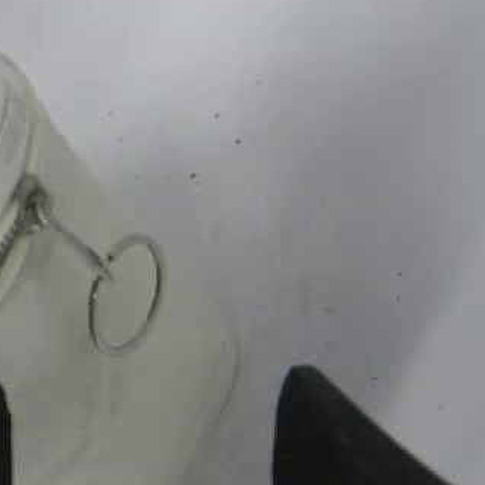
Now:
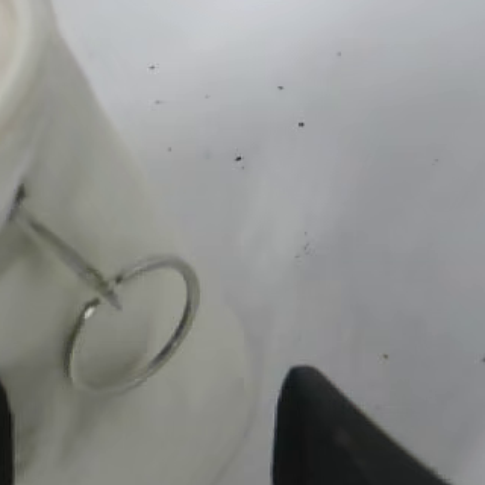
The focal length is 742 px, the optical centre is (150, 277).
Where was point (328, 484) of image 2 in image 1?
on the gripper
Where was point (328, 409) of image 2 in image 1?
on the gripper
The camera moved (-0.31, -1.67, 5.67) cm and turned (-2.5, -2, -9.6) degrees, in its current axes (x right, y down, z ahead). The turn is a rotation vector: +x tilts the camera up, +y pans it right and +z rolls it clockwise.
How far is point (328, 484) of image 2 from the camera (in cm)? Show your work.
Same point in image 1: it moves with the camera, so can't triangulate
Depth ≈ 9.3 cm
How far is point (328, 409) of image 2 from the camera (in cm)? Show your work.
Same point in image 1: it moves with the camera, so can't triangulate
Depth ≈ 10.2 cm
